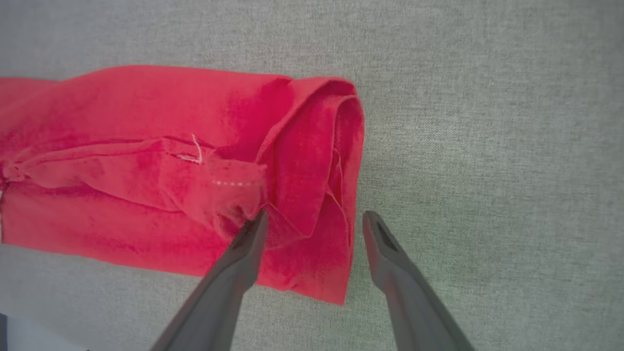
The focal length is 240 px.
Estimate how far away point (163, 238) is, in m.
0.146
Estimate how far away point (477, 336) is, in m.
0.121
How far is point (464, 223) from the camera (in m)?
0.122
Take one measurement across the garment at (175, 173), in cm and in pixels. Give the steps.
True span ≈ 12.3 cm
Edge pixels: (167, 270), (185, 68)
Span in pixels = sqrt((185 - 167)^2 + (270 - 68)^2) = 203 px
